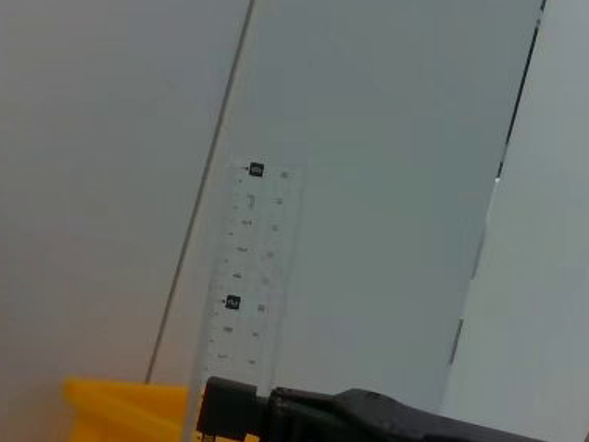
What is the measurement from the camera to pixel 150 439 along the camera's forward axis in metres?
0.472

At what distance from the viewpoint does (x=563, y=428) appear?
2.858ft

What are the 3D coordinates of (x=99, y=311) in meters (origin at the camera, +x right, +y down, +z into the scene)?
(-0.110, 0.051, 0.540)

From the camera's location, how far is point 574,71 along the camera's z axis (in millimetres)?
900

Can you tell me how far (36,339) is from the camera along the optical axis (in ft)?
1.671

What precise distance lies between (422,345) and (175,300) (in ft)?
1.118

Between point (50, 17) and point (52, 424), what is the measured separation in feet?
0.723

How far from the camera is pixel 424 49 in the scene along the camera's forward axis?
2.504ft

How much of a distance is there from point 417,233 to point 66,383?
1.278 ft

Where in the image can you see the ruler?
(241, 286)

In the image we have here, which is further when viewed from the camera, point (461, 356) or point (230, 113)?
point (461, 356)

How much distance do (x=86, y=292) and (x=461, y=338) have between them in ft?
1.584

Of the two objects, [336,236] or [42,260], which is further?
[336,236]

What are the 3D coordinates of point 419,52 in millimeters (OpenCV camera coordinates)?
(100, -136, 760)

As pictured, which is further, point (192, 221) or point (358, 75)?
point (358, 75)

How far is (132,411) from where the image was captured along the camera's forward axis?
0.481 m

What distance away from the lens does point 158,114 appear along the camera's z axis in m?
0.547

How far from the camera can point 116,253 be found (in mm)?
542
